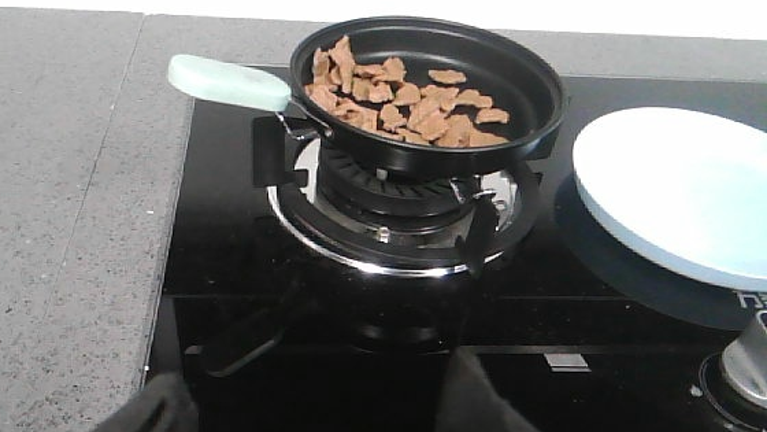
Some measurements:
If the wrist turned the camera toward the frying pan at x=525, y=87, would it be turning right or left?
right

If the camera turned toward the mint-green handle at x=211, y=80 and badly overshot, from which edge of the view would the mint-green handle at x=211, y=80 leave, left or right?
right

